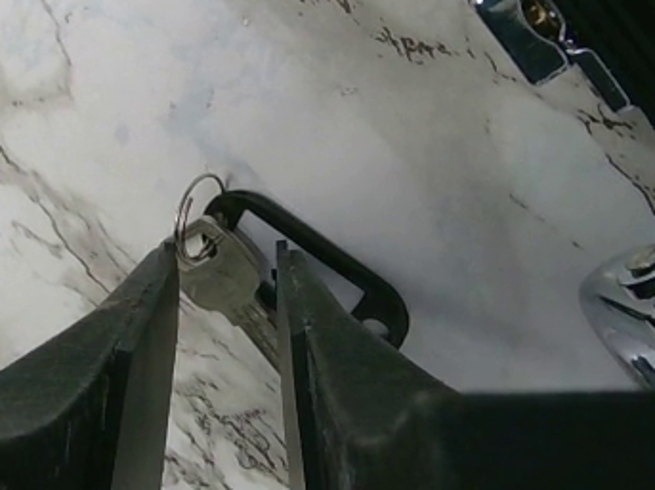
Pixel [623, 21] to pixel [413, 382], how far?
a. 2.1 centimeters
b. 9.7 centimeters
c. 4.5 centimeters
c
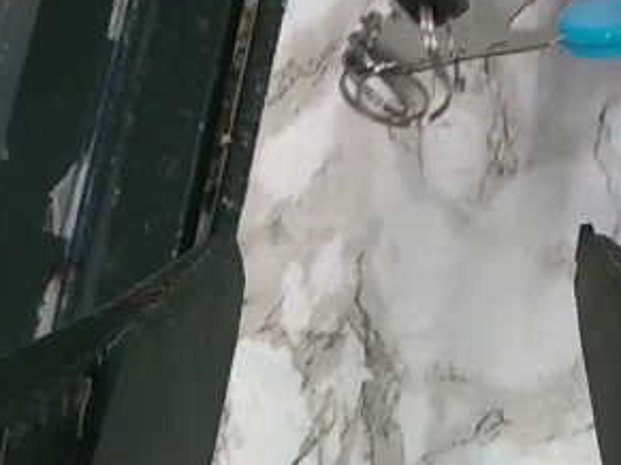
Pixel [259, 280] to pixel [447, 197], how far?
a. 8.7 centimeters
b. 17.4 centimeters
a
